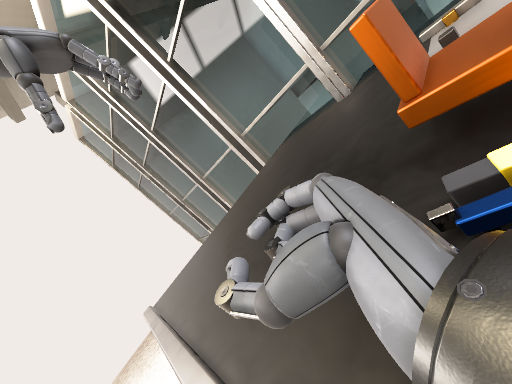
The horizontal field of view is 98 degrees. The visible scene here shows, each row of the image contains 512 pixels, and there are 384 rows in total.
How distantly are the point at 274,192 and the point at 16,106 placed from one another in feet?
10.113

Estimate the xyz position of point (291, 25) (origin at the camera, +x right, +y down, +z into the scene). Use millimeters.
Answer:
(111, -523, 700)

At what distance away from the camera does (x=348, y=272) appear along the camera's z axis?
0.070 m

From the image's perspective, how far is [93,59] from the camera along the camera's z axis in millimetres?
250

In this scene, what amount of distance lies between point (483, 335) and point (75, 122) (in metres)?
3.057

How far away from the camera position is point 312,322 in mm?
184

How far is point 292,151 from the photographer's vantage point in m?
0.763

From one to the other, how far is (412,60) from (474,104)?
0.271 ft

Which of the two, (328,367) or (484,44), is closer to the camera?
(328,367)

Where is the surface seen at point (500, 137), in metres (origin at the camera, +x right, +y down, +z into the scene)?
(0.195, -0.043, 0.178)

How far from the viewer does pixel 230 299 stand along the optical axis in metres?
0.106

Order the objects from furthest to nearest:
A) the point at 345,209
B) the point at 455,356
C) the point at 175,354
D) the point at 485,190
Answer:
the point at 175,354 → the point at 485,190 → the point at 345,209 → the point at 455,356

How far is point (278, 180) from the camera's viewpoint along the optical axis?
2.021ft

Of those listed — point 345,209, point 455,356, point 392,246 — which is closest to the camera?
point 455,356

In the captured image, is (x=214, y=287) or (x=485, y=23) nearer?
(x=485, y=23)

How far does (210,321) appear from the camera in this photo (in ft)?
1.043

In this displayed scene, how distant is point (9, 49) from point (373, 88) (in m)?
0.655

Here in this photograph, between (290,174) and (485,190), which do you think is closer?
(485,190)

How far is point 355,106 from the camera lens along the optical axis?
22.58 inches

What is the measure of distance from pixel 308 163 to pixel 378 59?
0.320 m

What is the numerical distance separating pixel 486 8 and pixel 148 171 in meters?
2.329

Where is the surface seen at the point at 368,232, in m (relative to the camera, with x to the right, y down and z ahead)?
(0.035, 0.013, 0.069)

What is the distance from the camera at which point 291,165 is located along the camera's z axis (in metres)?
0.629
